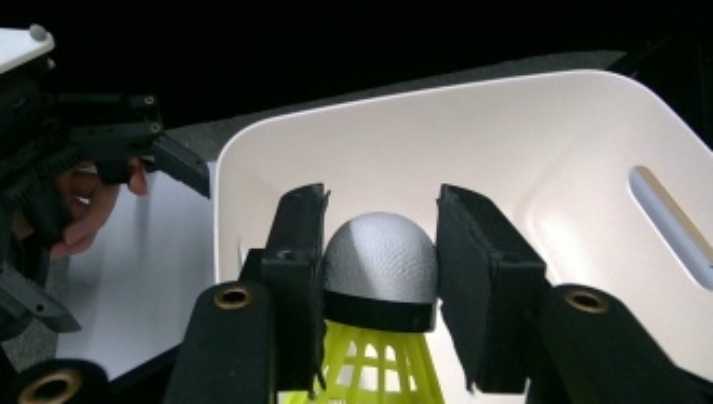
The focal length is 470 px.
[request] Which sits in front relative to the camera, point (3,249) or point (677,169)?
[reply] Point (3,249)
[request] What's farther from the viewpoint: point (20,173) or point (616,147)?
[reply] Point (616,147)
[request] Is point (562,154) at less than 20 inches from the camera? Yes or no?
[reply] Yes
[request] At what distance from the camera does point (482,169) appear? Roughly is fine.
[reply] 14 inches
